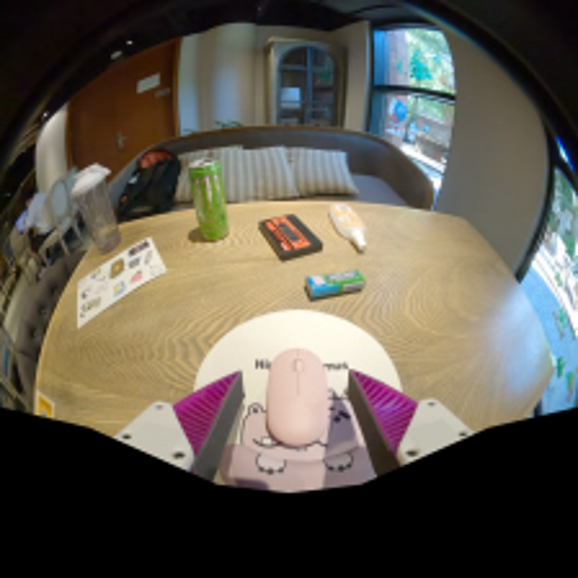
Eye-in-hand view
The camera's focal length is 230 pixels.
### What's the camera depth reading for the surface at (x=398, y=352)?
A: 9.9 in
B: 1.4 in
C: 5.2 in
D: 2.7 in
A

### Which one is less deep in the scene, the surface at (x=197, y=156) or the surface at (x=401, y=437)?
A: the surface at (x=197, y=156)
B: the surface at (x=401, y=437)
B

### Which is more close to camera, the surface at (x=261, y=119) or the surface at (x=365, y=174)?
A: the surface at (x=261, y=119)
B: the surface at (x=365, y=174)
B

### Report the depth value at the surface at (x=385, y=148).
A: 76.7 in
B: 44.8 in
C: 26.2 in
B

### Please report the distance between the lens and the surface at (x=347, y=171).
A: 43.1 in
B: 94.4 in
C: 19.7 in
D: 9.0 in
A

